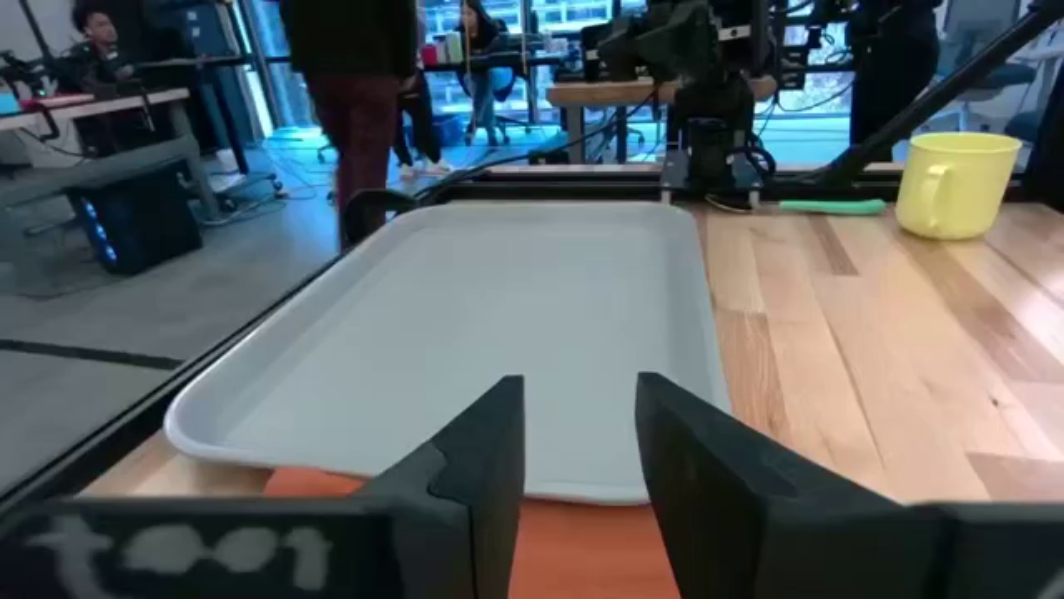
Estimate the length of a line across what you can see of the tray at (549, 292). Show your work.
Physical span ≈ 34.9 cm
Edges: (234, 347), (718, 355)
Span in pixels = √((718 − 234)² + (355 − 347)²) = 484 px
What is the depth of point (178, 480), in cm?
31.8
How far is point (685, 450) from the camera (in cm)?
8.0
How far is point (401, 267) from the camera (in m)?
0.576
